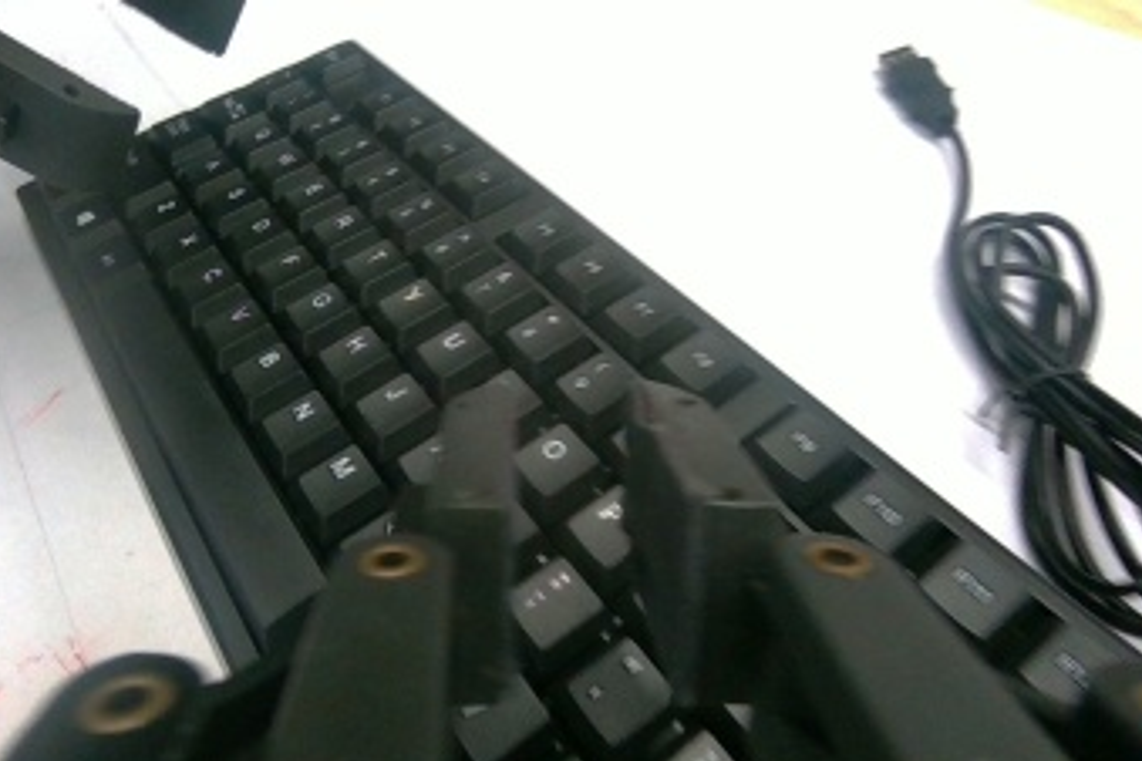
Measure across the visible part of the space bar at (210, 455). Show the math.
Actual size ≈ 1.7 cm
Endpoints: (172, 474), (242, 440)
Size in pixels = √((242 - 172)² + (474 - 440)²) = 78 px
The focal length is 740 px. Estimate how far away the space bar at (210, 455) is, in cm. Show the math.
Distance = focal length · actual size / size in pixels = 740 · 1.7 / 78 = 16.1 cm
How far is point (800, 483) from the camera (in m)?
0.141
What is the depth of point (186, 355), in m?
0.179
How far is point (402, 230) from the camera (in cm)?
19.6
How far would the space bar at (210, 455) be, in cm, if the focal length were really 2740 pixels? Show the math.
Distance = focal length · actual size / size in pixels = 2740 · 1.7 / 78 = 59.7 cm
